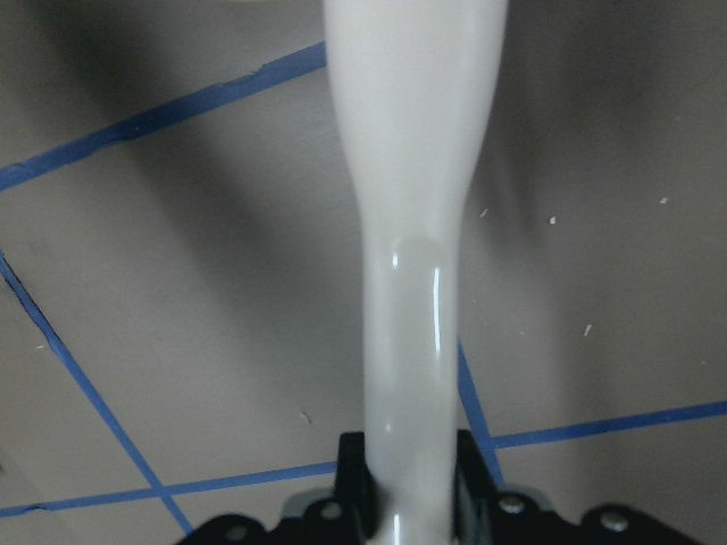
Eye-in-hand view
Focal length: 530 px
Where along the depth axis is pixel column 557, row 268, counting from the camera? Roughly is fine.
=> 26 cm.
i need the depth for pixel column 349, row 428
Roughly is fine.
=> 33 cm.
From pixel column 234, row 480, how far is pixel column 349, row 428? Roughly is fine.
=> 10 cm.
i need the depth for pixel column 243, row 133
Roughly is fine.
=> 25 cm.
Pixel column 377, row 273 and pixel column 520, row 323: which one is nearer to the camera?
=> Pixel column 377, row 273.
